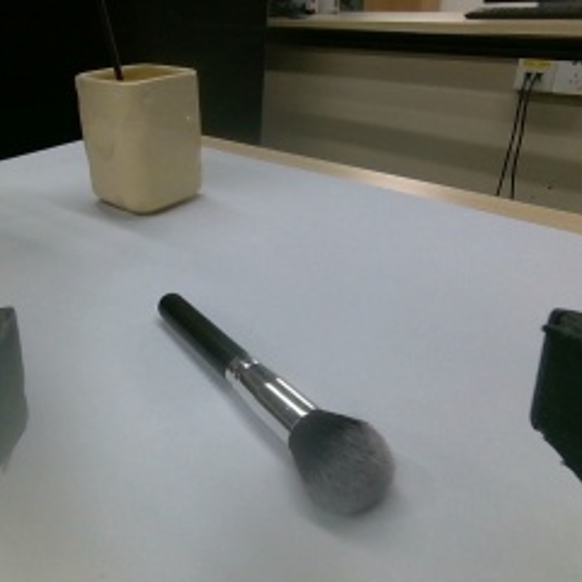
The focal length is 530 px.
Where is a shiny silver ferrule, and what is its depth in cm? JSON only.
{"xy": [277, 403], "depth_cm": 22.1}
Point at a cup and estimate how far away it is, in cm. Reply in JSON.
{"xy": [139, 110], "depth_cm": 40.2}
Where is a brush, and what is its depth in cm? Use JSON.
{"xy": [338, 449], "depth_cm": 18.6}
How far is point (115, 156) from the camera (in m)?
0.428
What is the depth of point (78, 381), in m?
0.261
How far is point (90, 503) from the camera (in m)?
0.199
